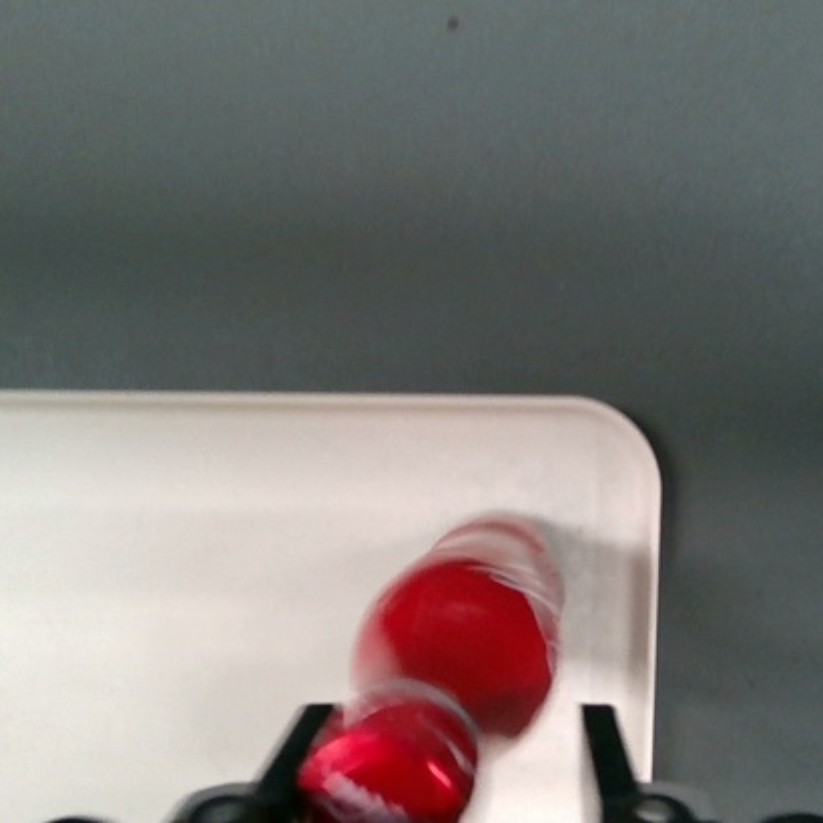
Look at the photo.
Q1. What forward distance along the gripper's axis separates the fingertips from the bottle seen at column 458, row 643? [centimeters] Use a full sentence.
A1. The forward distance from the fingertips along the tool axis to the bottle seen at column 458, row 643 is 1.2 cm.

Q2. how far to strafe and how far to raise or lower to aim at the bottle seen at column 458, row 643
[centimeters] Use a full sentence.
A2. Lining the jaws up with the bottle seen at column 458, row 643 requires a translation of 0.2 cm right and 1.7 cm up.

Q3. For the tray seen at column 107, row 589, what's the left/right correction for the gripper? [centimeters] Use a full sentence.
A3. The sideways correction needed to align the end effector with the tray is 15.6 cm left.

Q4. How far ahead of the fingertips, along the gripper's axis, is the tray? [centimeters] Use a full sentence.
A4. Counting only the direction the gripper points, the tray is ahead of the jaw tips by 17.0 cm.

